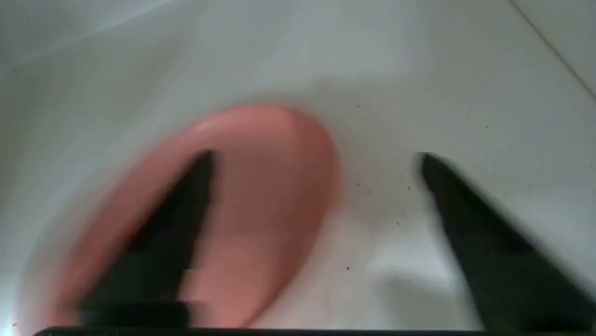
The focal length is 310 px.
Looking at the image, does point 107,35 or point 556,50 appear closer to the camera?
point 556,50

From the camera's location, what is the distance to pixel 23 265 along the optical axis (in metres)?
0.247

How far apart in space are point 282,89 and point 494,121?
0.528 ft

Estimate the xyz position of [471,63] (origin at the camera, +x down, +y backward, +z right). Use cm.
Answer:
(-7.0, -20.1, 12.0)

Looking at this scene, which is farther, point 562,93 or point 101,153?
point 101,153

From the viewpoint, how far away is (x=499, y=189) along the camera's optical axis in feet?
0.474

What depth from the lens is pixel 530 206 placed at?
0.135m

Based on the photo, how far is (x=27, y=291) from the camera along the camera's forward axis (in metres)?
0.228

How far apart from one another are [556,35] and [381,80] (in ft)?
0.332

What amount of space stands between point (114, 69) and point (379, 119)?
382 mm

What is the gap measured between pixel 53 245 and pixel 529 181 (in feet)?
1.095

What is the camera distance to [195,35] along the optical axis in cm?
39.1

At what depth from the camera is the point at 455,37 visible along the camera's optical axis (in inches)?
8.70

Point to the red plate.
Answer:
(233, 205)

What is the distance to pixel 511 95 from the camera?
0.175m

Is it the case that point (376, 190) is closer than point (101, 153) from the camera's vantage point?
Yes

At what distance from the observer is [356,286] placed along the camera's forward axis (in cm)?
14.3

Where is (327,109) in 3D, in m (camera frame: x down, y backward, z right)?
(-0.044, -0.226, 0.025)
